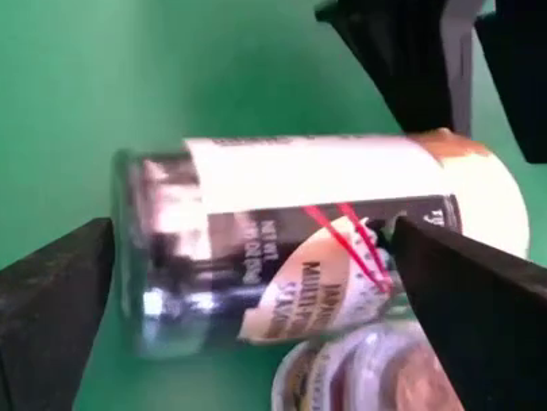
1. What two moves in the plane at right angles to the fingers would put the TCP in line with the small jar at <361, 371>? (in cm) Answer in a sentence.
The move is 2.8 cm to the right and 3.3 cm down.
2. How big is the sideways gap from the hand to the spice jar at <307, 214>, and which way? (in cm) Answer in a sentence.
That's 1.2 cm to the right.
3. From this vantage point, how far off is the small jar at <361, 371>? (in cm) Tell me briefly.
Roughly 11.2 cm.
